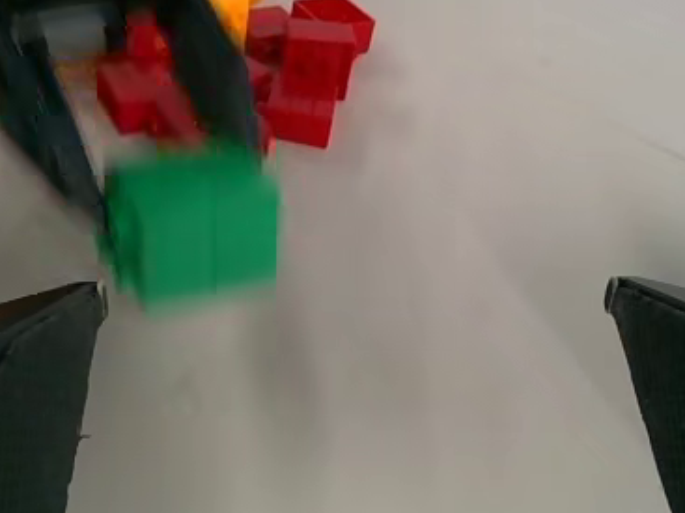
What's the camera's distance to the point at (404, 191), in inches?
Its depth is about 12.1 inches.
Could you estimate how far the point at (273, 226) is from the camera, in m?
About 0.201 metres.
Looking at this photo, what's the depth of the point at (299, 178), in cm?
It's about 30.2 centimetres away.
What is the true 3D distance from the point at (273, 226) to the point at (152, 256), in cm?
3.4 centimetres
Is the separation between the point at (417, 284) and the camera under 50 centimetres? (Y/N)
Y
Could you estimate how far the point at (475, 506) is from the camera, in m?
Depth: 0.203 metres.
